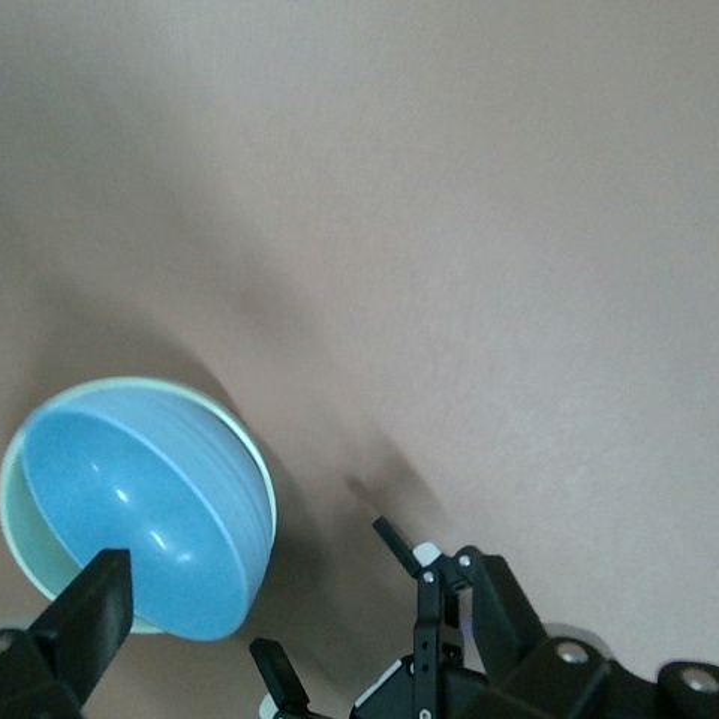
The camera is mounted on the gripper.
How far is the stacked green bowl seen at (x=33, y=538) from the end of the gripper fingers? [centimetres] No need to be exact. approx 19 centimetres
Is the robot's tool lined up with the blue bowl seen at (x=149, y=517), allowing 5 centimetres of error? (yes/no) no
How far forward, along the gripper's axis, is the blue bowl seen at (x=149, y=517) from the tips of the jaws? [centimetres] No need to be exact. Around 13 centimetres forward.
